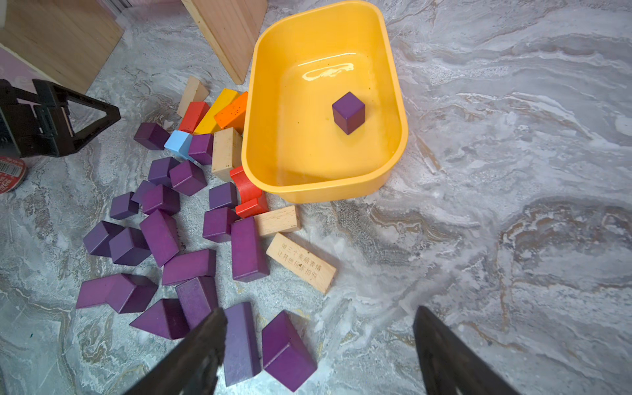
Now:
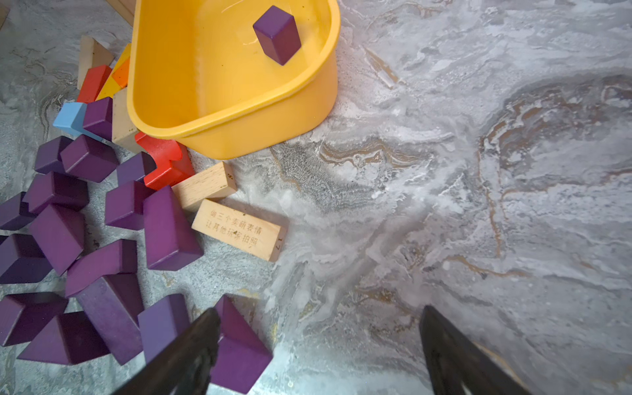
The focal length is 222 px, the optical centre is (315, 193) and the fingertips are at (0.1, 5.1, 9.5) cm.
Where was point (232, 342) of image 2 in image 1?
[293, 350]
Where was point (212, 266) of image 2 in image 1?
[275, 285]
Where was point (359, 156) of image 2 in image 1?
[402, 224]
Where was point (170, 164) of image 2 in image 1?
[256, 200]
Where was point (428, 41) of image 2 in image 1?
[468, 142]
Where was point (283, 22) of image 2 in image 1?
[357, 108]
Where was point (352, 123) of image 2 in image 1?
[398, 196]
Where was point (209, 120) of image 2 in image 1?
[304, 188]
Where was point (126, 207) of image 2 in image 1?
[220, 228]
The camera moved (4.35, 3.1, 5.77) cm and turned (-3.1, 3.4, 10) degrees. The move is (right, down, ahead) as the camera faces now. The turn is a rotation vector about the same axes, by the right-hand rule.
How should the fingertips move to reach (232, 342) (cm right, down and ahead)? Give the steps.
Same point in image 1: (293, 350)
Lens distortion: small
Without the rotation = (293, 350) rotated by (3.1, -3.4, -10) degrees = (306, 336)
Disparity in x = 306 - 232 = 74 px
Pixels from centre = 306 - 315 = -9 px
Depth = (focal length * move right - pixels from centre * move ahead) / disparity = (222 * 4.35 - (-9) * 5.77) / 74 = (965.7 - (-51.93)) / 74 = 1017.63 / 74 = 13.8 cm
Right of the camera ≈ -5.2 cm
Down from the camera ≈ 8.7 cm
From the fingertips = (right, down, depth) - fingertips = (-5.2, 8.7, 13.8) - (0.1, 5.1, 9.5) = (-5.3, 3.6, 4.3) cm
Between the fingers? no
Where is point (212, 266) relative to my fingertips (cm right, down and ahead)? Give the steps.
Same point in image 1: (275, 285)
Lens distortion: small
Without the rotation = (275, 285) rotated by (3.1, -3.4, -10) degrees = (278, 279)
Disparity in x = 278 - 212 = 66 px
Pixels from centre = 278 - 315 = -37 px
Depth = (focal length * move right - pixels from centre * move ahead) / disparity = (222 * 4.35 - (-37) * 5.77) / 66 = (965.7 - (-213.49)) / 66 = 1179.19 / 66 = 17.9 cm
Right of the camera ≈ -8.4 cm
Down from the camera ≈ 5.4 cm
From the fingertips = (right, down, depth) - fingertips = (-8.4, 5.4, 17.9) - (0.1, 5.1, 9.5) = (-8.5, 0.3, 8.4) cm
Between the fingers? no
